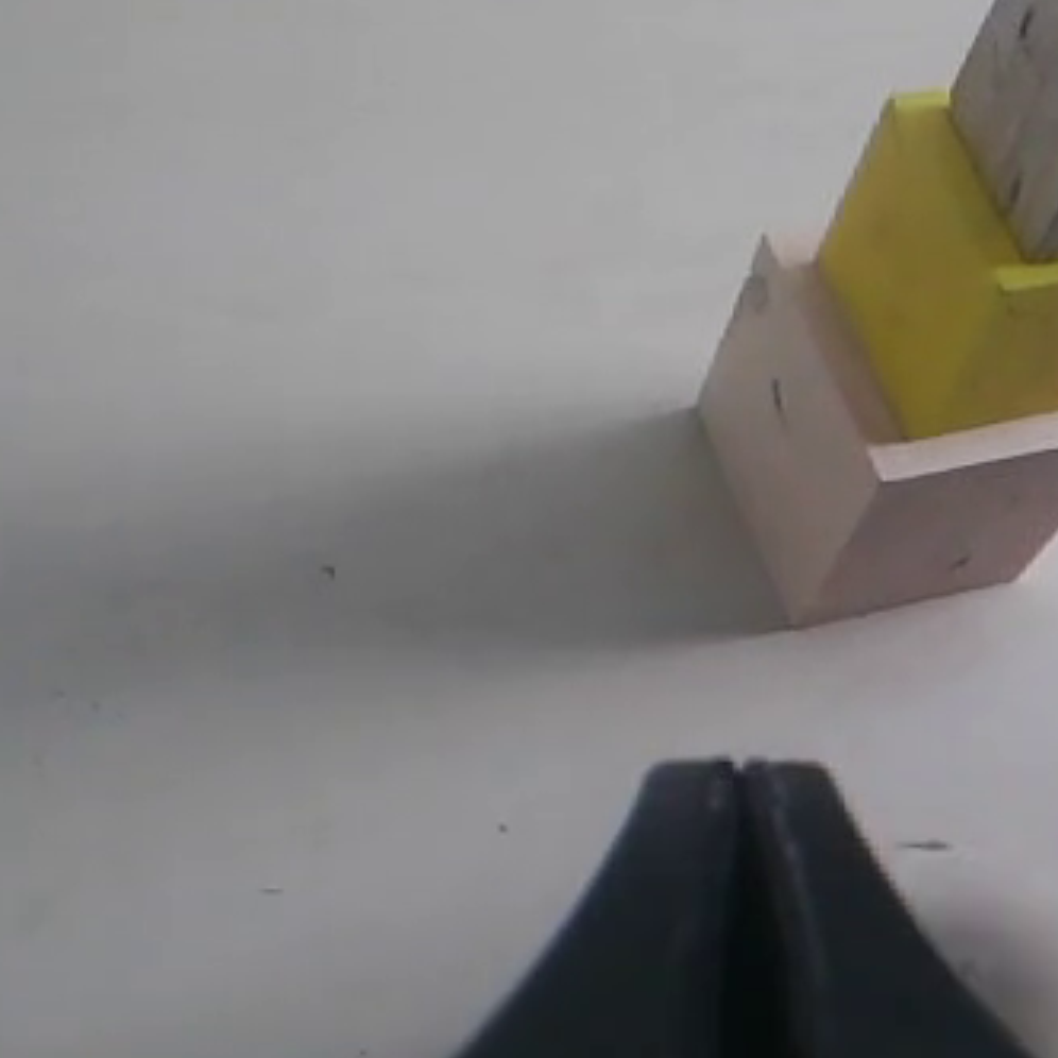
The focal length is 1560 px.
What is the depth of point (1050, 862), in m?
0.42
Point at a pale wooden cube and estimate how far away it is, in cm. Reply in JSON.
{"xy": [865, 517], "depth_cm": 39.4}
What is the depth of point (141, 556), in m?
0.41
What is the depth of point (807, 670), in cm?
43.6
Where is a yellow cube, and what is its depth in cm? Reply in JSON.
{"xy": [979, 333], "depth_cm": 35.6}
